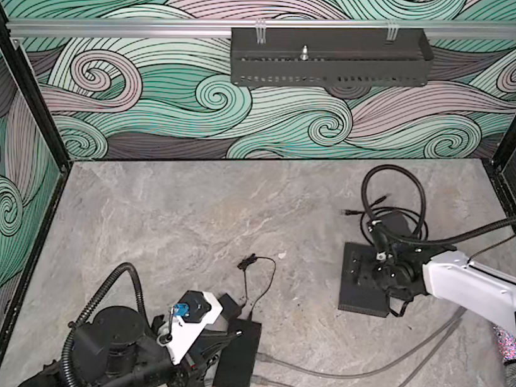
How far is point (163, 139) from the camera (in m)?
1.249
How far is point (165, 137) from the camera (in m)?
1.250
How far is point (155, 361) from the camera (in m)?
0.570
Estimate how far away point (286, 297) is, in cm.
98.6
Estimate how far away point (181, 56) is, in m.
1.058
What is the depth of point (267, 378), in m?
0.868
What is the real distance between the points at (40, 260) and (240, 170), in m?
0.533
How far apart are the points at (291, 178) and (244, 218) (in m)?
0.186
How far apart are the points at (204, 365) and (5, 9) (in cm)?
85.4
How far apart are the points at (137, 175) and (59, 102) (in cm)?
26.5
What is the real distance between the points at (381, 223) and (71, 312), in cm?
65.7
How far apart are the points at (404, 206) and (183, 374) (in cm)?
76.6
